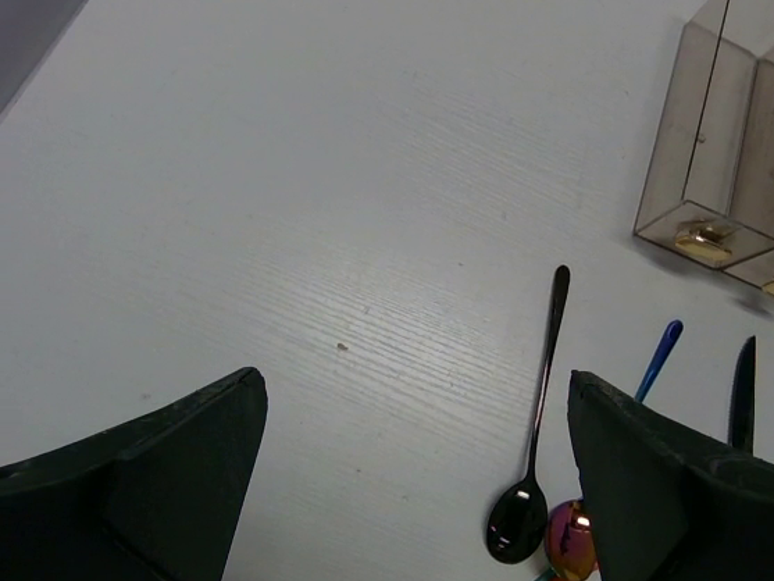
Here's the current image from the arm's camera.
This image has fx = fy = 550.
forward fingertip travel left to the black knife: 156mm.
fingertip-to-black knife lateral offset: Right: 246mm.
